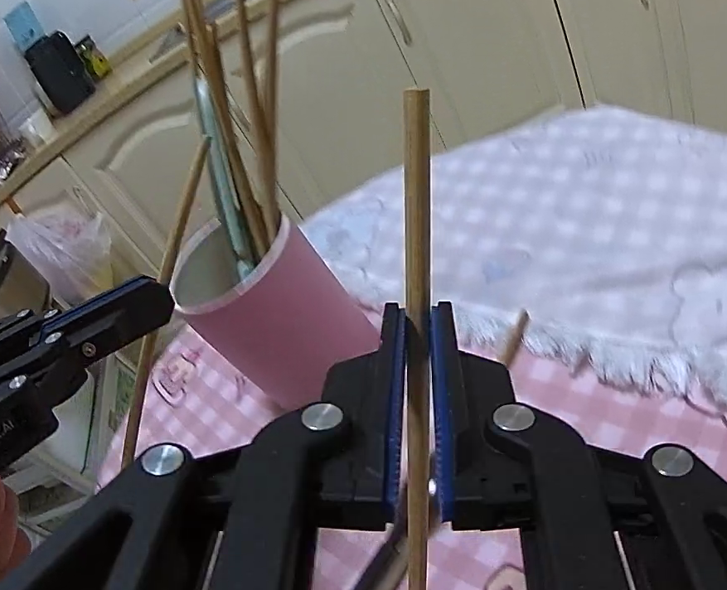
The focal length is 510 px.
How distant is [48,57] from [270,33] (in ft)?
4.37

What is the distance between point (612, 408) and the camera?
0.23 meters

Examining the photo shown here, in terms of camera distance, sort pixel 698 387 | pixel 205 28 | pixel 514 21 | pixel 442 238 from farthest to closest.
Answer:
pixel 514 21
pixel 442 238
pixel 205 28
pixel 698 387

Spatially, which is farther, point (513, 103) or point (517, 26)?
point (513, 103)

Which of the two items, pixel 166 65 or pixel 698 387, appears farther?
pixel 166 65

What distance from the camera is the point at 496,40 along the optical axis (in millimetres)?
1142

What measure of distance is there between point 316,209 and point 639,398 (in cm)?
119.4

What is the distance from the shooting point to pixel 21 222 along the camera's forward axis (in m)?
1.11

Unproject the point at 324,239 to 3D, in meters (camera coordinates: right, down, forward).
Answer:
(-0.032, -0.045, 0.421)

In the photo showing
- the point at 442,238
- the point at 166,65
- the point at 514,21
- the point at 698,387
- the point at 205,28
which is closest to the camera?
the point at 698,387

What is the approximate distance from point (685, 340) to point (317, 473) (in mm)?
218

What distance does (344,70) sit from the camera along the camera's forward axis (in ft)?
3.66

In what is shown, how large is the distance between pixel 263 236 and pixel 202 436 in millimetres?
161

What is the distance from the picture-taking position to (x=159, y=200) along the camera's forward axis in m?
1.23

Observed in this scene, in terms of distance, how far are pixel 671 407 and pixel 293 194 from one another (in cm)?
118.7

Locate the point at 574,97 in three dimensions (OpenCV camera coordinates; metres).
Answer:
(0.607, -0.557, 1.308)

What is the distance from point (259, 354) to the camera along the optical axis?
26.5cm

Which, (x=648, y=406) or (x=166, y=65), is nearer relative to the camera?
(x=648, y=406)

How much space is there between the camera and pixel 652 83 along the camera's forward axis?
0.92 metres

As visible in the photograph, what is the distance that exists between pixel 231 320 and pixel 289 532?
0.20 meters

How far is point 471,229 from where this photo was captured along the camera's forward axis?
35.0cm

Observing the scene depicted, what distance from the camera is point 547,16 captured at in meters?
1.12

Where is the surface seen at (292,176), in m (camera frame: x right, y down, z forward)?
(-0.184, -0.296, 1.273)
